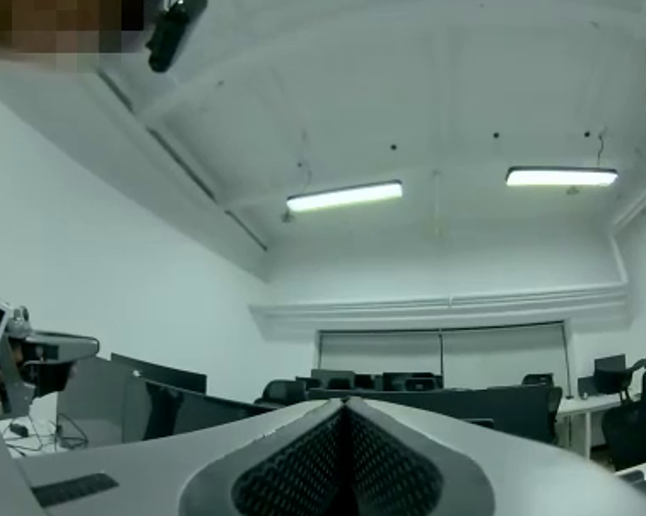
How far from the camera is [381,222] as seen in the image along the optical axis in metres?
3.722

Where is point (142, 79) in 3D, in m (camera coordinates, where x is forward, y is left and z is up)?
(1.992, 1.775, 1.736)

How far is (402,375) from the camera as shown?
10.487ft

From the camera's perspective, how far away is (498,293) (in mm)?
2593

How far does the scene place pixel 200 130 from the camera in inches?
99.74

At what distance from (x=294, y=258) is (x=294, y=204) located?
1.658m

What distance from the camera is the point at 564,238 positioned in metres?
2.660

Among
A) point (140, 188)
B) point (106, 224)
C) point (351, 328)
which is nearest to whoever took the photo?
point (106, 224)

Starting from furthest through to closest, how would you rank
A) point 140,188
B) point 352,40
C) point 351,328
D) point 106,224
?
1. point 351,328
2. point 140,188
3. point 106,224
4. point 352,40

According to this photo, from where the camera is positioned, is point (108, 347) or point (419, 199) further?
point (419, 199)

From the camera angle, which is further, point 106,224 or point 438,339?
point 438,339

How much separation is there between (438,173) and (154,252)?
3.047 meters

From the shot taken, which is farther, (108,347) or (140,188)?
(140,188)

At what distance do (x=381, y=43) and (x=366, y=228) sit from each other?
8.371ft

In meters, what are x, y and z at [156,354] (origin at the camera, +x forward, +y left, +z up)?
(2.177, 1.605, -0.903)

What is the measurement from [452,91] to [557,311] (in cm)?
289.7

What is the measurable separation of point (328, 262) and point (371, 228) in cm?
83.0

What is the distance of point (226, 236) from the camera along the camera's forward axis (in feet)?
11.389

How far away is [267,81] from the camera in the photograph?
6.638 feet

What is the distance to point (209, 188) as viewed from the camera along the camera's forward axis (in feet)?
10.487

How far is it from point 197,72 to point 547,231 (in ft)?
14.563

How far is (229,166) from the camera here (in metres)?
3.007

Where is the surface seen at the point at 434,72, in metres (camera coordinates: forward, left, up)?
(1.770, -0.894, 1.547)
